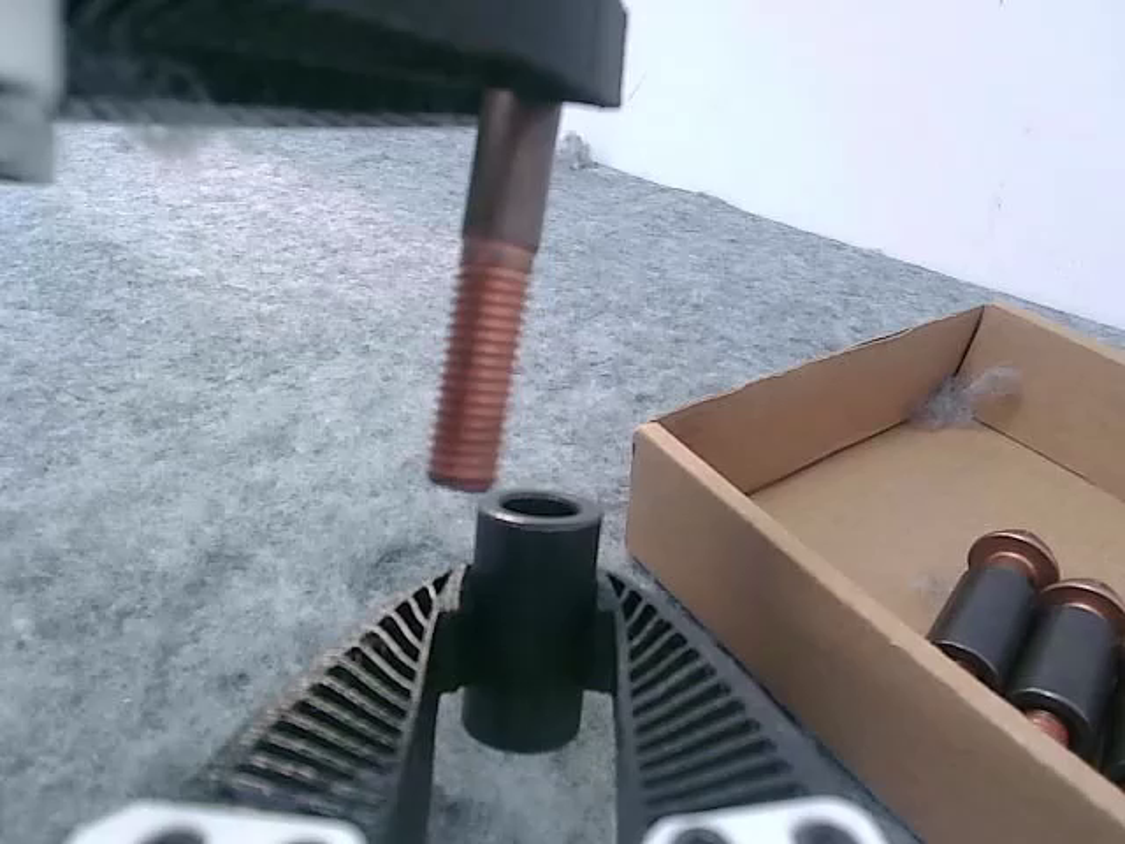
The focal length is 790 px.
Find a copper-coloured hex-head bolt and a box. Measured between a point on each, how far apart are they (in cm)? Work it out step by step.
Copper-coloured hex-head bolt: pixel (505, 206), depth ~ 9.7 cm
Box: pixel (805, 519), depth ~ 23.2 cm
Difference in the image plane ~ 9.3 cm
Depth difference = 23.2 - 9.7 = 13.5 cm
Straight-line distance = sqrt(difference in the image plane**2 + depth difference**2) = sqrt(9.3**2 + 13.5**2) = 16.4 cm
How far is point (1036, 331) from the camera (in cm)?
25.2
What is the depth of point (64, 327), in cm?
28.7
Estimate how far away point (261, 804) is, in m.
0.08
